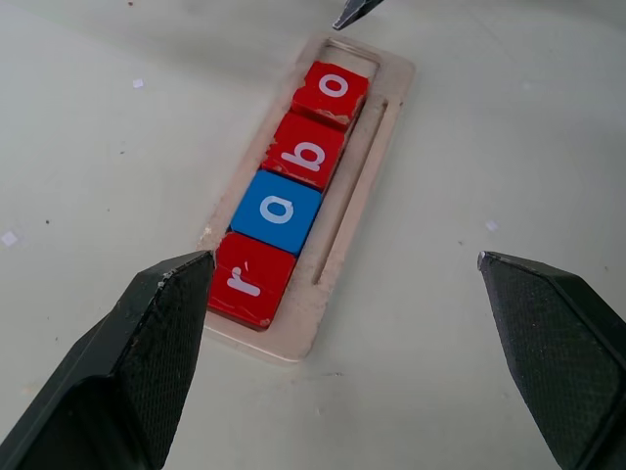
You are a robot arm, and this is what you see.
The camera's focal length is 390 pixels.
[request] Tell me the width of the blue block at pixel (277, 211) in the real world. Answer in a sentence.
[reply] The blue block at pixel (277, 211) is approximately 1.2 inches in width.
[request] How far off is the long shallow light-wood tray at pixel (288, 338) from the blue block at pixel (277, 211)? Answer in a sentence.
[reply] Going straight from the blue block at pixel (277, 211) to the long shallow light-wood tray at pixel (288, 338) covers 2.1 inches.
